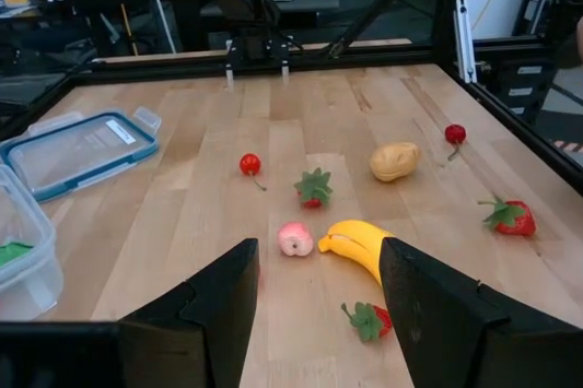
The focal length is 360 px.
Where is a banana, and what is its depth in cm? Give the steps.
Location: (353, 239)
Opposite edges: (352, 258), (372, 224)
Size in the image = √((372 - 352)² + (258 - 224)²) = 39 px
Real size ≈ 3.3 cm
Distance from the camera = focal length · real size / size in the image = 360 · 3.3 / 39 = 30.5 cm
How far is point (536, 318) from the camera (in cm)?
6.0
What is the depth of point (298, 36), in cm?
90.8
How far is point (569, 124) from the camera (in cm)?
218.8
